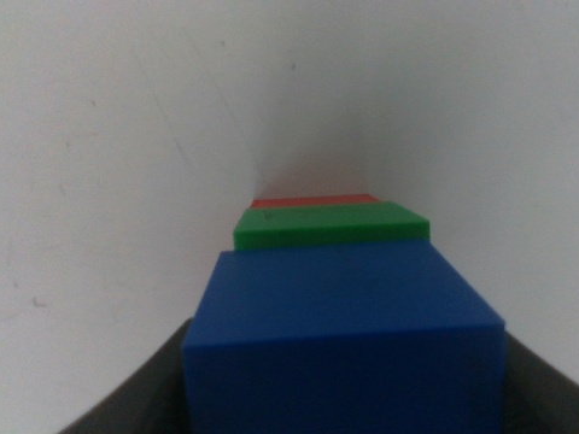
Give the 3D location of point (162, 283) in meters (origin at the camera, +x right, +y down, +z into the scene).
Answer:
(-0.054, 0.029, 0.237)

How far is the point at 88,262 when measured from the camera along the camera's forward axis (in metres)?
0.236

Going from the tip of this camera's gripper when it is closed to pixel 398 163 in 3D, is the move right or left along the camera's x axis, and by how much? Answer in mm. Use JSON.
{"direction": "right", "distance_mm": 36}

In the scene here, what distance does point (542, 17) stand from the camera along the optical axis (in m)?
0.223

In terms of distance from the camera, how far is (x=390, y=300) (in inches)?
4.45

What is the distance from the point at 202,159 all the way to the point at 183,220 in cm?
2.7

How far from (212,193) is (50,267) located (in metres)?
0.075

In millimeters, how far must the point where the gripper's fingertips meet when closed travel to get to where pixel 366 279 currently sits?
20

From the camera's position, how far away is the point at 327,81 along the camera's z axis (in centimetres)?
22.6

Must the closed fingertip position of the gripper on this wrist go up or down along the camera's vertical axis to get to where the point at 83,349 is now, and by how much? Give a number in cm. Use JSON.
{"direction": "down", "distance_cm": 2.6}

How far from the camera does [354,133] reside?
22.8 centimetres

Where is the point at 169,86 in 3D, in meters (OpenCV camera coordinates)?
(-0.048, -0.053, 0.225)

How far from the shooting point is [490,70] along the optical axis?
225mm

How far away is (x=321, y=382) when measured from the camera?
0.307ft

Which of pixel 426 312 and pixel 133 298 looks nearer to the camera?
pixel 426 312

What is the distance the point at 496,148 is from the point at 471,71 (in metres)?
0.034

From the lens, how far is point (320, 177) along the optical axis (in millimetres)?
230

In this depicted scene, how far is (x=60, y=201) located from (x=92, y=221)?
0.015 m

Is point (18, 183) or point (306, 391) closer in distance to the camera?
point (306, 391)

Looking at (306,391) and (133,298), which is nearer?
(306,391)

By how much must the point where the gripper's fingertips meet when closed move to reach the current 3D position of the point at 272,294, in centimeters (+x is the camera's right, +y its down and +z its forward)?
(-1.5, -1.4, 0.0)

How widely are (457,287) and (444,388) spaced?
2.8 centimetres

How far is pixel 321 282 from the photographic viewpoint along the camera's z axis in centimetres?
12.6

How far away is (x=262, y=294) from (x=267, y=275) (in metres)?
0.015

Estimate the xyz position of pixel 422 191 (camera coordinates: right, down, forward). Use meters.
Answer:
(0.057, -0.011, 0.232)
